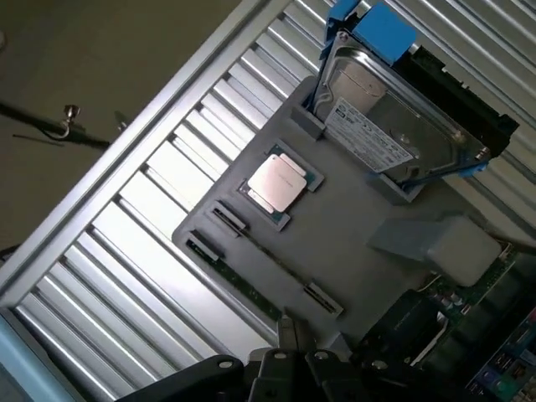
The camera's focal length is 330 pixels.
Order the hard drive and the grey holder by distance to the camera: which is closest?
hard drive

Measure the straight-line distance from the grey holder seen at (352,243) to the square silver processor chip seen at (281,183). [inches] A rough figure will do. Digits only.
3

Please check if the square silver processor chip's width goes beyond 3 in.
No

Tell me the distance from the viewpoint to the ram. [inches] A rough figure will do. Digits only.
12

